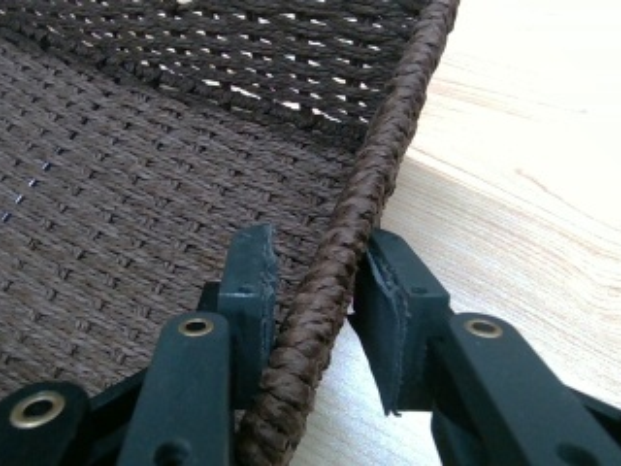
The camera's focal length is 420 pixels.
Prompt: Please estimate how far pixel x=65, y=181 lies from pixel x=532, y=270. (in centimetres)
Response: 23.8

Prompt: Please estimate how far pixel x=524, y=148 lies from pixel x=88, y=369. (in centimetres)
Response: 24.3

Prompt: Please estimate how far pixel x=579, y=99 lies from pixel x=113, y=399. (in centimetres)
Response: 28.6

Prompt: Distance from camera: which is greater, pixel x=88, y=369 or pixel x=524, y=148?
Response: pixel x=524, y=148

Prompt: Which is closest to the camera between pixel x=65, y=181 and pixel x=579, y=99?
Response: pixel x=65, y=181

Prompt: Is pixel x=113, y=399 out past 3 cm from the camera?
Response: Yes.

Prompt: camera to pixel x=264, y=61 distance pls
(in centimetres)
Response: 20.6

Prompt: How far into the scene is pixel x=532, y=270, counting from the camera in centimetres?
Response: 20.6

